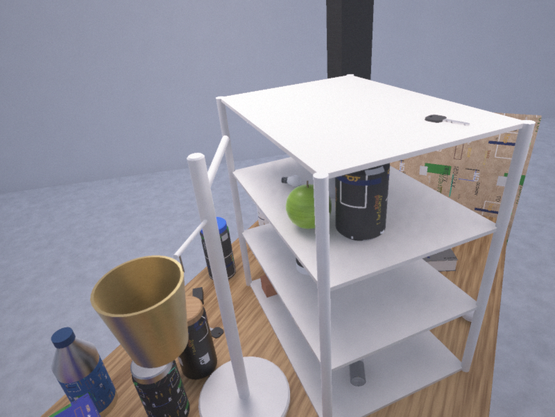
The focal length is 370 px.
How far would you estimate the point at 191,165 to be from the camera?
1.351 feet

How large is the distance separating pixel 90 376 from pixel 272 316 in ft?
1.15

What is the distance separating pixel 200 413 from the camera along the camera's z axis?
1.987 ft

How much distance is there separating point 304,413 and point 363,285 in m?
0.23

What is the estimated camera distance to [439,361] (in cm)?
66.1

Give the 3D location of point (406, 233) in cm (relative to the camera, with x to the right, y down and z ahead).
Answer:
(17.7, 3.4, 51.0)

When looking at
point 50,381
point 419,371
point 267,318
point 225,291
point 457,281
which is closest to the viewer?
point 225,291

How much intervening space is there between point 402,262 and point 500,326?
1.43m

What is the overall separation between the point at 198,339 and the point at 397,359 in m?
0.36

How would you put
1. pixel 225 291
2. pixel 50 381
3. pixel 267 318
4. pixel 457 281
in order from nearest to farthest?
1. pixel 225 291
2. pixel 267 318
3. pixel 457 281
4. pixel 50 381

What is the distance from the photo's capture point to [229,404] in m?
0.61

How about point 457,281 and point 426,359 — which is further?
point 457,281

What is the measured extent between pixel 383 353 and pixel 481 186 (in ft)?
1.96

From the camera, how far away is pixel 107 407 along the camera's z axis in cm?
62.7

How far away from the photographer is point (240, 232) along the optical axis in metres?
0.81

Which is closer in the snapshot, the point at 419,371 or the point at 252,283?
the point at 419,371

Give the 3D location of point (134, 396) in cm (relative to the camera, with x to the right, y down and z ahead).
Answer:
(-25.2, 33.1, 65.7)

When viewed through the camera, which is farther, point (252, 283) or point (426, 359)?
point (252, 283)

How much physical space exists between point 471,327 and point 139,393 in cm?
52.5

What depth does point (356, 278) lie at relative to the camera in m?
0.44

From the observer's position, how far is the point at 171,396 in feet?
1.85

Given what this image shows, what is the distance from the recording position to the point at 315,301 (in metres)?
0.61

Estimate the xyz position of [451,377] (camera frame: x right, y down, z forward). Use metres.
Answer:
(0.299, 0.289, 0.639)
